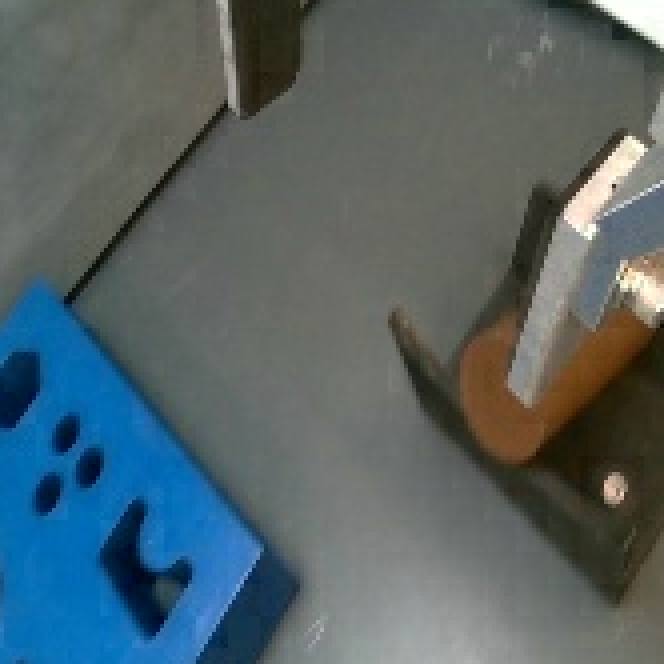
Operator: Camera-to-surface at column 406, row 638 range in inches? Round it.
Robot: 12 in
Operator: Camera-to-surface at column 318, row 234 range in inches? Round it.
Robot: 16 in
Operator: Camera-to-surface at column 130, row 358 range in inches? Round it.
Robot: 17 in
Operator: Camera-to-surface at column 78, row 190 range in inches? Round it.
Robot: 18 in
